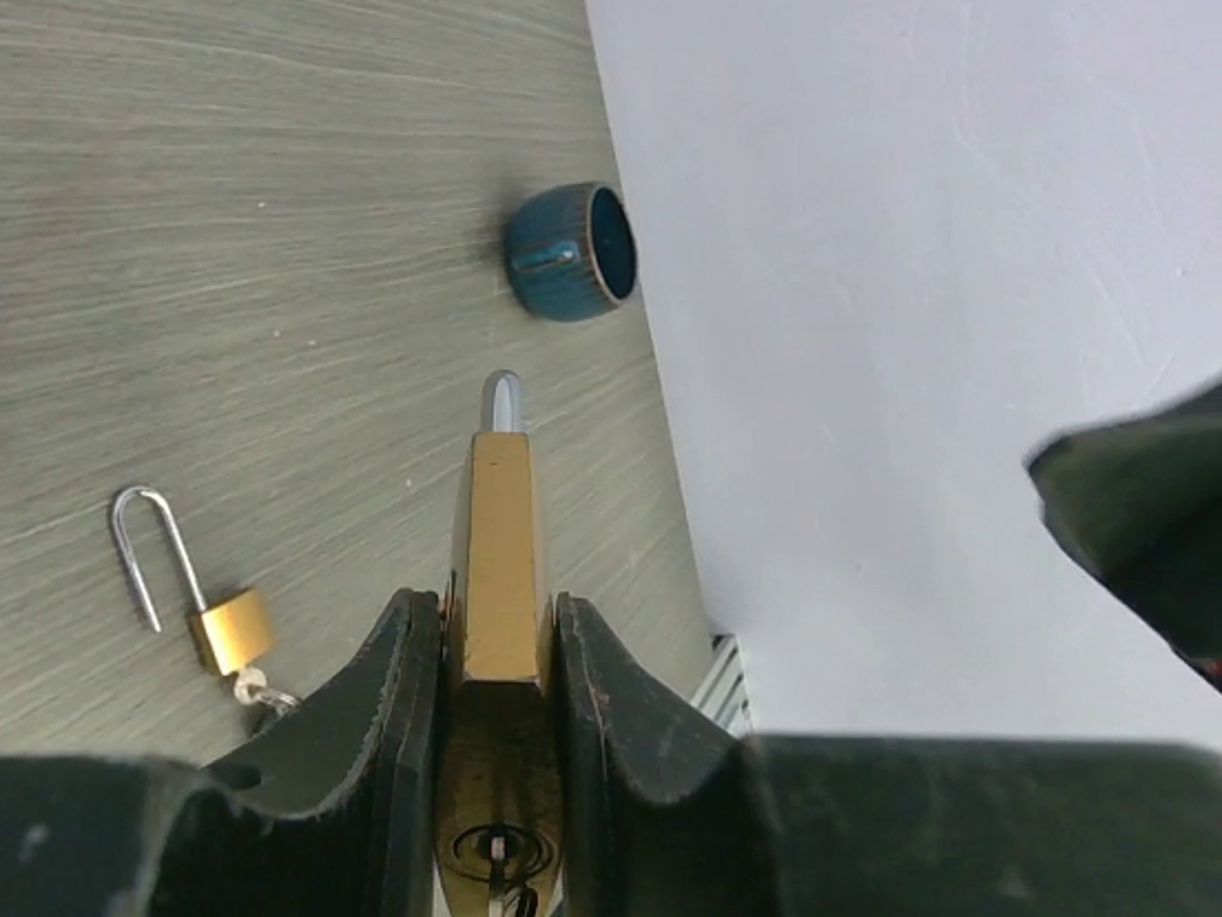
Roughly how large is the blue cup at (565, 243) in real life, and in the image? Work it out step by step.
True size ≈ 8.3 cm
Opposite edges: (548, 192), (590, 318)
Size in pixels = sqrt((590 - 548)^2 + (318 - 192)^2) = 133 px
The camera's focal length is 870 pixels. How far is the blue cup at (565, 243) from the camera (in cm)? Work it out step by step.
Depth = focal length * true size / size in pixels = 870 * 8.3 / 133 = 54.3 cm
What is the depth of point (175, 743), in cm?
32.5
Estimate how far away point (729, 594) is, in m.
0.851
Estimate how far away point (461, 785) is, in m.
0.112
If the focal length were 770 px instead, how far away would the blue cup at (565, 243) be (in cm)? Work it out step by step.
Depth = focal length * true size / size in pixels = 770 * 8.3 / 133 = 48.1 cm
